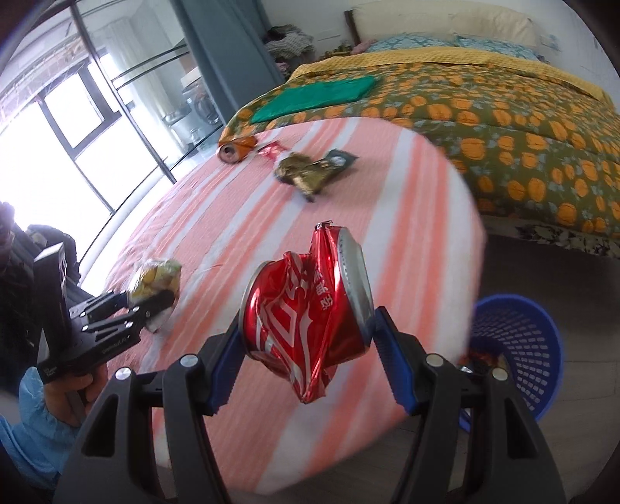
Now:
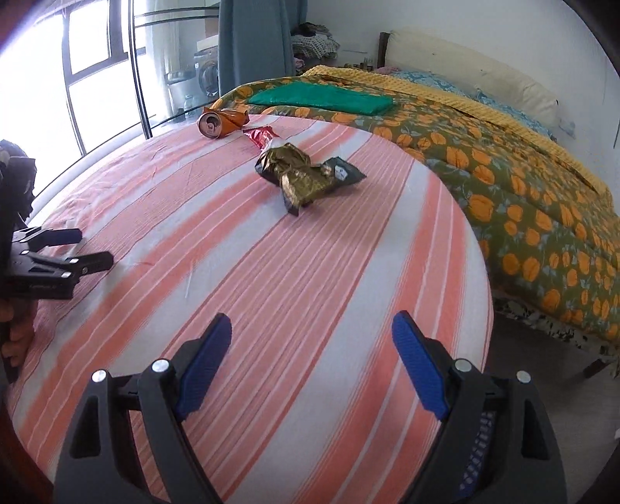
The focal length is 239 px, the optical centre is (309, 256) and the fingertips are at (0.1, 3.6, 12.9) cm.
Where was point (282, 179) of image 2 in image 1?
[296, 180]
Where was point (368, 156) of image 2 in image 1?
[360, 139]
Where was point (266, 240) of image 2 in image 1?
[296, 225]
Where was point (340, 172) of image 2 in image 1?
[338, 160]
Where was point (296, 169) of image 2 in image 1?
[304, 170]
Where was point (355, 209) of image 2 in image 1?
[356, 185]
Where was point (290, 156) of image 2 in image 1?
[297, 161]
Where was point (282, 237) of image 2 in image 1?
[307, 220]
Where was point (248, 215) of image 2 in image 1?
[280, 212]
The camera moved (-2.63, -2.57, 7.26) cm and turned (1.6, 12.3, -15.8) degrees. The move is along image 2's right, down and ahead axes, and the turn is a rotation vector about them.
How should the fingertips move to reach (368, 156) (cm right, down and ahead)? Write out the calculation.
In image 1: (360, 139)
Lens distortion: too large to triangulate
Depth by eye ≈ 30.8 cm
Right of the camera ≈ 8.3 cm
Down from the camera ≈ -14.1 cm
From the fingertips = (right, down, depth) - fingertips = (8.3, -14.1, 30.8) - (0.1, 3.6, 12.9) = (8.2, -17.7, 17.9) cm
Between the fingers? no
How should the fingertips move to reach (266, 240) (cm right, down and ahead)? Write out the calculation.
In image 1: (296, 225)
Lens distortion: small
Without the rotation = (296, 225) rotated by (-1.6, -12.3, 15.8) degrees = (252, 221)
Disparity in y = 221 - 240 = -19 px
Pixels from centre = 221 - 256 = -35 px
Depth = (focal length × move down - pixels from centre × move ahead) / disparity = (239 × (-2.57) - (-35) × 7.26) / (-19) = (-614.23 - (-254.1)) / (-19) = -360.13 / (-19) = 19.0 cm
Right of the camera = (x - centre x) × depth / focal length = (266 - 309) × 19.0 / 239 = -3.4 cm
Down from the camera = (y - centre y) × depth / focal length = (240 - 256) × 19.0 / 239 = -1.3 cm
From the fingertips = (right, down, depth) - fingertips = (-3.4, -1.3, 19.0) - (0.1, 3.6, 12.9) = (-3.5, -4.9, 6.1) cm
Between the fingers? no
